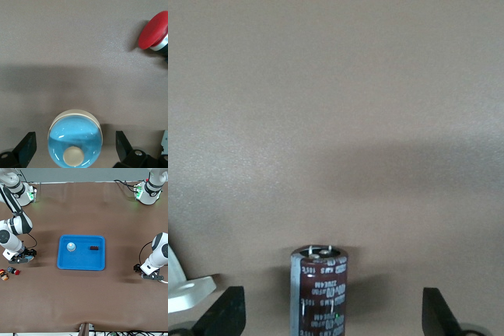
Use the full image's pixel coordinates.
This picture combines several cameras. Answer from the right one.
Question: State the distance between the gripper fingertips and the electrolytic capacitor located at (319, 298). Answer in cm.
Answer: Something like 2 centimetres.

